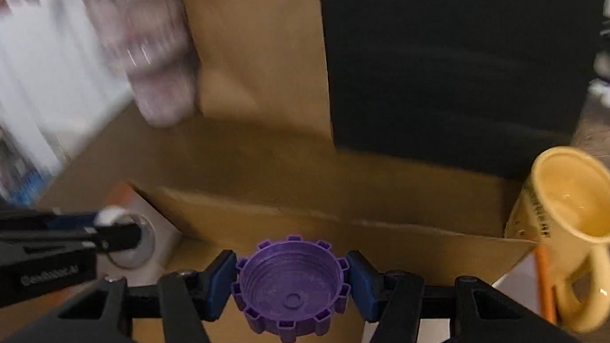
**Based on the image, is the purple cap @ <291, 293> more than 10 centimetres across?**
no

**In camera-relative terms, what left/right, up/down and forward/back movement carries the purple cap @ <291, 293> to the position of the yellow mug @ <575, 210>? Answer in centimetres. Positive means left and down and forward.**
-21.1, -2.3, 4.7

